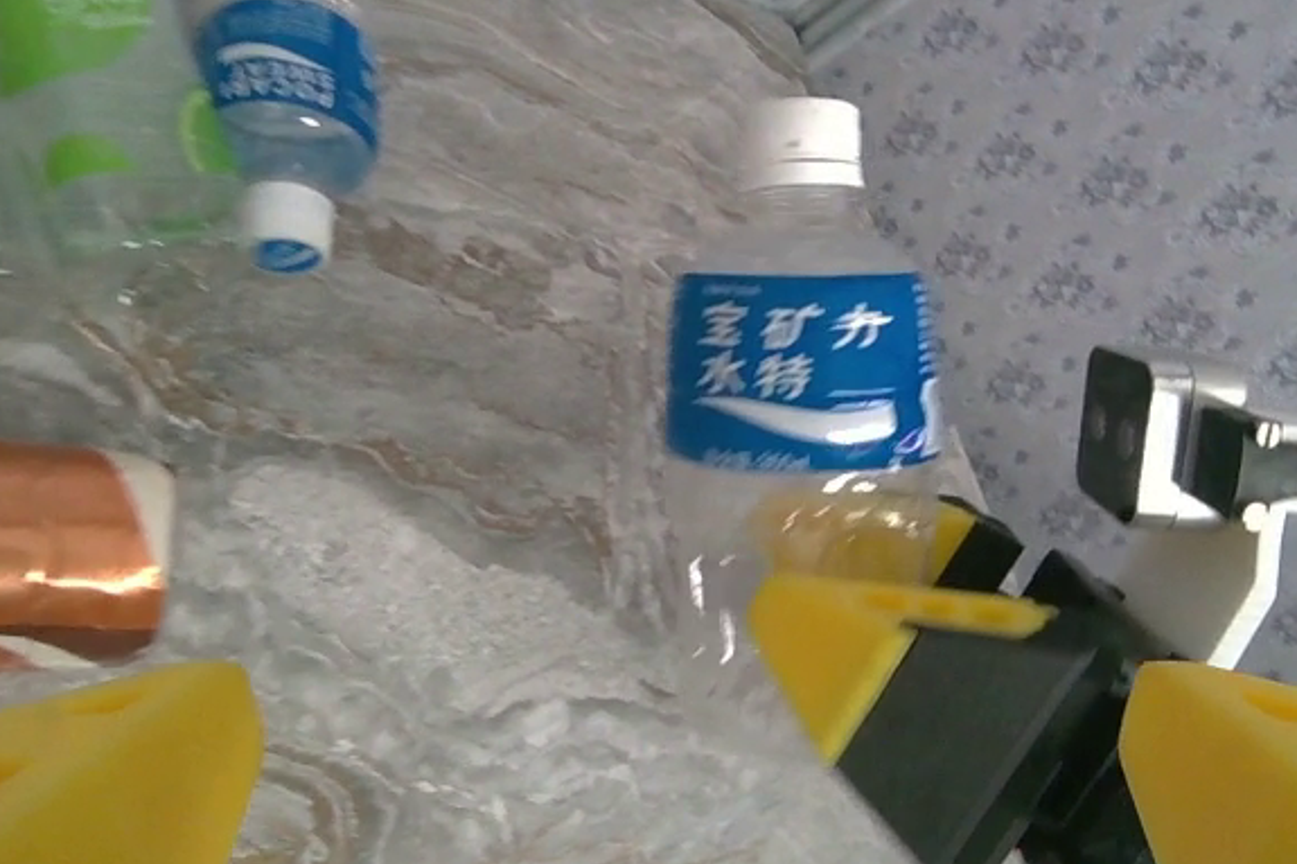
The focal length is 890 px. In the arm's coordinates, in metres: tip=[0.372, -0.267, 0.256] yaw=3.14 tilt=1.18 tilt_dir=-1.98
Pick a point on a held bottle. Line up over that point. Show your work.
Held bottle: at (804, 380)
Where the gripper would land: (91, 844)
Error right in the picture ≈ 0.069 m
Error up in the picture ≈ 0.087 m
Picture right, in the arm's axes = (cos(yaw), sin(yaw)) = (cos(3.14), sin(3.14)) = (-1.000, 0.002)
Picture up, in the arm's axes = (-sin(yaw), cos(yaw)) = (-0.002, -1.000)
Move = error right × picture right + error up × picture up = 0.069 × (-1.000, 0.002) + 0.087 × (-0.002, -1.000) = (-0.069, -0.087) m
Target = tip + move = (0.372, -0.267) + (-0.069, -0.087) = (0.303, -0.354) m
Distance to move = √((-0.069)² + (-0.087)²) = 0.111 m
Lined up already (within 0.02 m)? 0.111 ≥ 0.02, so no
